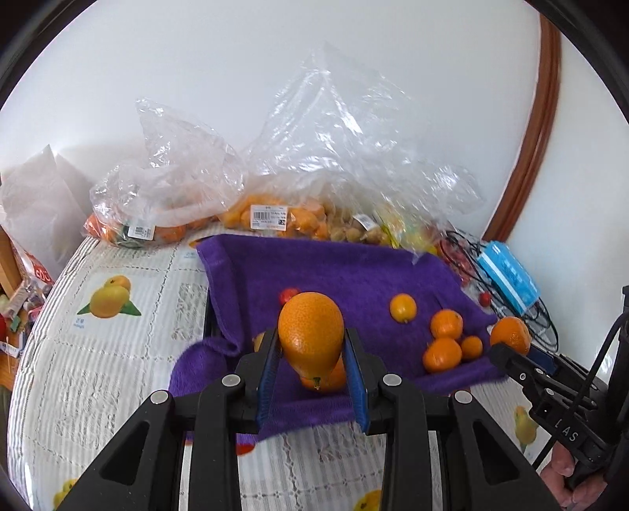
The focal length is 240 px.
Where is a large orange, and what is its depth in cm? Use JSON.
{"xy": [311, 329], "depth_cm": 10.4}
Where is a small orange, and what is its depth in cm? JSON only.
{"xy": [446, 323], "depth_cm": 24.9}
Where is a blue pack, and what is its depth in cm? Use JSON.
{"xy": [496, 260], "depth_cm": 37.7}
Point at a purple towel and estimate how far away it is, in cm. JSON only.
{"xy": [250, 270], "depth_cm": 28.3}
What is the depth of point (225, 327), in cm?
19.9
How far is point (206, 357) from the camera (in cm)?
16.0
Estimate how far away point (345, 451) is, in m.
0.157
